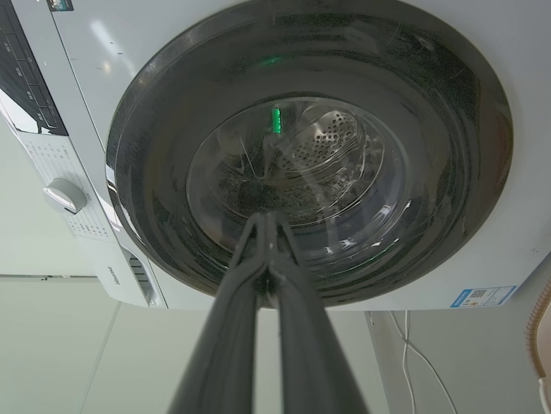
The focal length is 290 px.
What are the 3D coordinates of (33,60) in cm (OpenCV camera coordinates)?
(-26.4, -15.9, 30.1)

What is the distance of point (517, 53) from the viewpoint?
1.027 feet

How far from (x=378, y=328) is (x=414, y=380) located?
317mm

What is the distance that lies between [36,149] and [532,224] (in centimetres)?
76.3

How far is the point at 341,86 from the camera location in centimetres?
30.5

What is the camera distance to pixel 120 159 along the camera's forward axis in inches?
12.97

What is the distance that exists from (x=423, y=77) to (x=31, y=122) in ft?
1.501

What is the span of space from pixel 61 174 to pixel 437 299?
0.712 m

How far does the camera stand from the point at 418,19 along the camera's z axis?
0.807ft

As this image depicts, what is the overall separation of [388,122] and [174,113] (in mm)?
236

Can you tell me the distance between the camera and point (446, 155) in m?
0.352

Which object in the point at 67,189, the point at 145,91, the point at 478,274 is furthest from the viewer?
the point at 478,274

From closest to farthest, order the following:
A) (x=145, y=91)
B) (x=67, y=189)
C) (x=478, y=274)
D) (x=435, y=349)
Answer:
(x=145, y=91)
(x=67, y=189)
(x=478, y=274)
(x=435, y=349)

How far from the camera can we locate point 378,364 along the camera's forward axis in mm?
1287

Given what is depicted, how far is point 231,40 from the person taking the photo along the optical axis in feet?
0.836

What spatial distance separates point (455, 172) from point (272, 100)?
24.0 cm

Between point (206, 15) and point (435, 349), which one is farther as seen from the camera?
point (435, 349)

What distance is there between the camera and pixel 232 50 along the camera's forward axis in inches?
10.32

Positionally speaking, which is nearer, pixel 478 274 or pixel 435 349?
pixel 478 274

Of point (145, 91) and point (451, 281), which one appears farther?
point (451, 281)

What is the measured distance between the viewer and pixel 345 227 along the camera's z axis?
0.502 metres

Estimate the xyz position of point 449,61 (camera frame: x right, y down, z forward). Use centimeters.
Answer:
(16.1, -13.4, 27.4)

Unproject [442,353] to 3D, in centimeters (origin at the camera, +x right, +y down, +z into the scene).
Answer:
(53.5, 47.0, 95.6)
